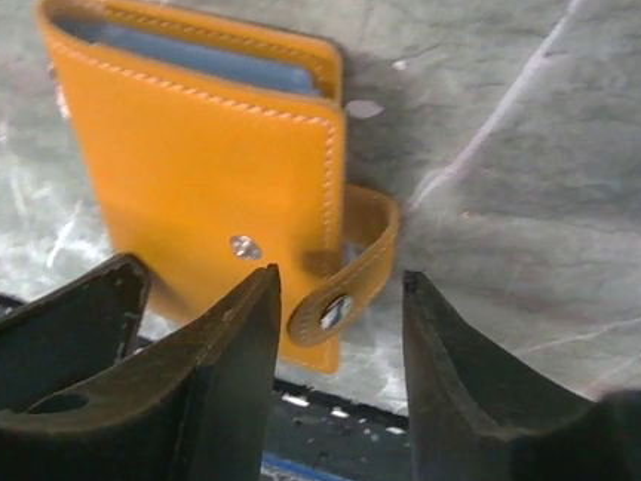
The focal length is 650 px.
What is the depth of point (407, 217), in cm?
17.0
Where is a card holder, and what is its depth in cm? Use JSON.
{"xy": [204, 92], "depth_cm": 13.7}
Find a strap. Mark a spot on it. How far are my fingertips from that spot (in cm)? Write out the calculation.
Where the fingertips would meet: pixel (337, 278), depth ≈ 14.9 cm
Strap: pixel (330, 308), depth ≈ 15.0 cm
Forward = object depth - fingertip depth = 15.0 - 14.9 = 0.1 cm
Right of the fingertips ≈ -0.2 cm
Down from the fingertips ≈ 0.7 cm
Distance = √(forward² + right² + down²) = √(0.1² + (-0.2)² + 0.7²) = 0.7 cm
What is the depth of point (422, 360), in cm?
9.4
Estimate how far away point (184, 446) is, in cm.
6.7
